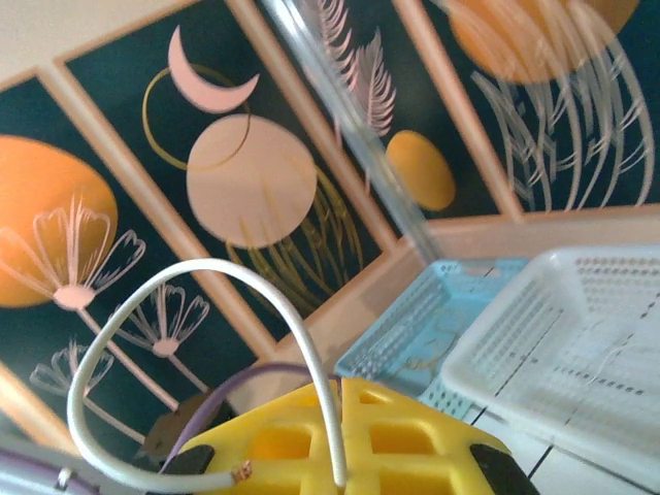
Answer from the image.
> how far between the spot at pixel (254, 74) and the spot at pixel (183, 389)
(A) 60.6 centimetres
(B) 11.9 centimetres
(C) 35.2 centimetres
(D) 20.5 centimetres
A
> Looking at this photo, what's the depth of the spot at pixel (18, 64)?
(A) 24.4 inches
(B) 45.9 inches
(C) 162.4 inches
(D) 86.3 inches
A
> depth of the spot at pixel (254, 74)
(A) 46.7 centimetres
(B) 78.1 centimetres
B
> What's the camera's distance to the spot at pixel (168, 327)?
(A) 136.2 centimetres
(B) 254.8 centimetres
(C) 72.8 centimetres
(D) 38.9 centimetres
C
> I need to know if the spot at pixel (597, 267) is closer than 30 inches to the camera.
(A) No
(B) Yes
B
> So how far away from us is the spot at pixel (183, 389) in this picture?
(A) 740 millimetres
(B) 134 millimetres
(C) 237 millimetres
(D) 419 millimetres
A
